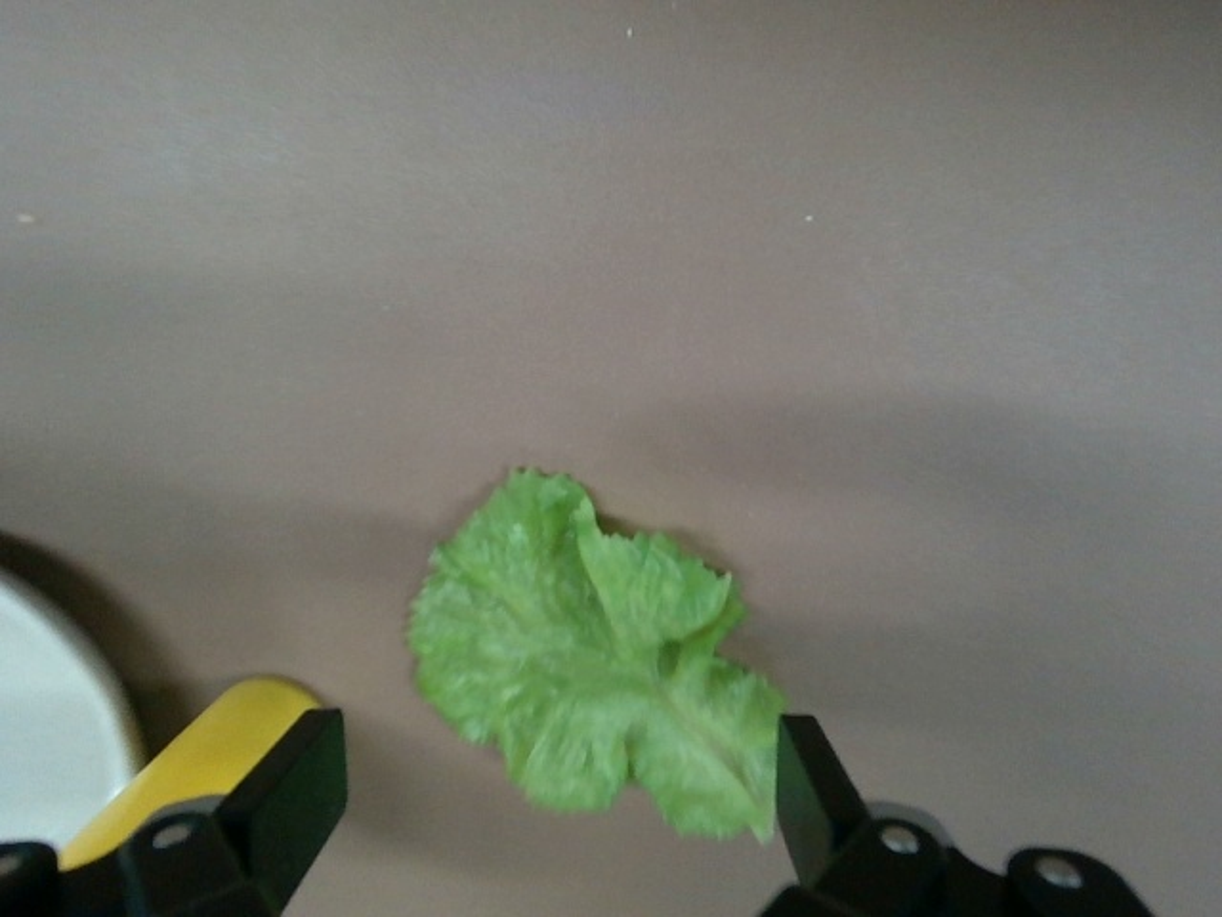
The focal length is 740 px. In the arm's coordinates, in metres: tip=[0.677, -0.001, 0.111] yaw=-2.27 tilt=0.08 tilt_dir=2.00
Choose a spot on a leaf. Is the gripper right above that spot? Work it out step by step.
Leaf: at (562, 639)
Where the gripper would land: (591, 582)
Error right in the picture: about -0.011 m
Error up in the picture: about -0.024 m
Picture right, in the arm's axes = (cos(yaw), sin(yaw)) = (cos(-2.27), sin(-2.27)) = (-0.644, -0.765)
Picture up, in the arm's axes = (-sin(yaw), cos(yaw)) = (0.765, -0.644)
Move = error right * picture right + error up * picture up = -0.011 * (-0.644, -0.765) + (-0.024) * (0.765, -0.644) = (-0.011, 0.024) m
Goal = tip + move = (0.677, -0.001) + (-0.011, 0.024) = (0.666, 0.023) m
Length of the move = sqrt((-0.011)^2 + 0.024^2) = 0.026 m
Lined up (within 0.02 m)? 0.026 >= 0.02, so no
